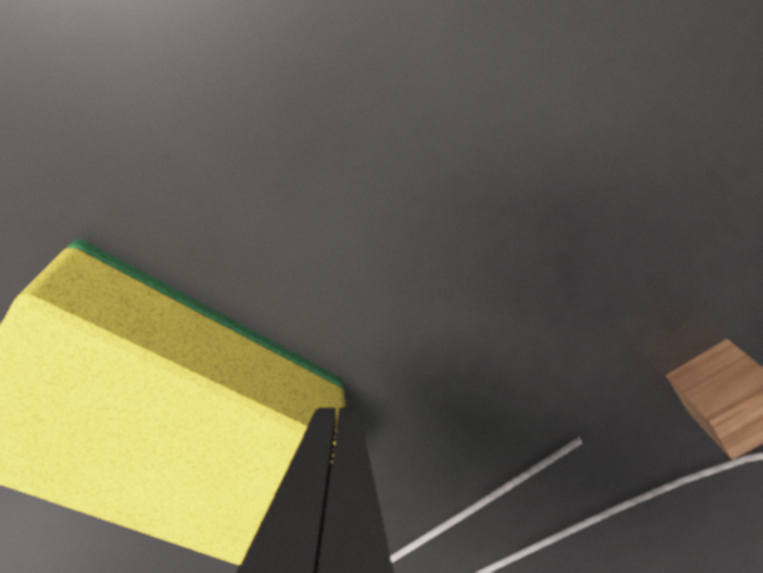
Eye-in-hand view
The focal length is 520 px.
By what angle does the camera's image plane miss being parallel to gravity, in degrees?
61
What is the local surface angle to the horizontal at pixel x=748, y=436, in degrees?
0
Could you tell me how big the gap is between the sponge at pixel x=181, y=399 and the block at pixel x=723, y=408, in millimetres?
144
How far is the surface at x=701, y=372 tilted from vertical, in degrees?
0
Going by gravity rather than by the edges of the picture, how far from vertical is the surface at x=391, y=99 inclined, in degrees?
90
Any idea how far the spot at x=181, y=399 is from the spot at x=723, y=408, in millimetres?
204
